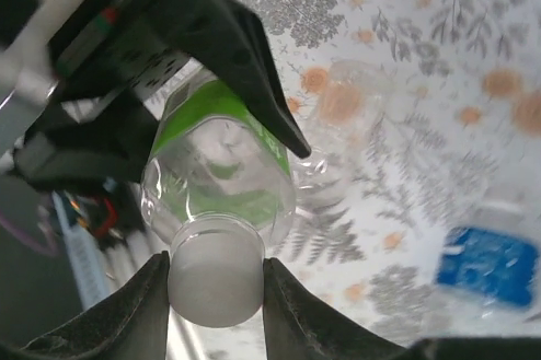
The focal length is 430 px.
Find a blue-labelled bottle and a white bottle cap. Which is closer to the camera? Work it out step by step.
Blue-labelled bottle: pixel (488, 265), depth ≈ 30.1 cm
White bottle cap: pixel (215, 287), depth ≈ 13.8 cm
Compare the depths: 13.8 < 30.1
Closer: white bottle cap
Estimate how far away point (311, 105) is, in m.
0.463
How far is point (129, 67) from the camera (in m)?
0.177
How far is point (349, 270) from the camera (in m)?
0.404
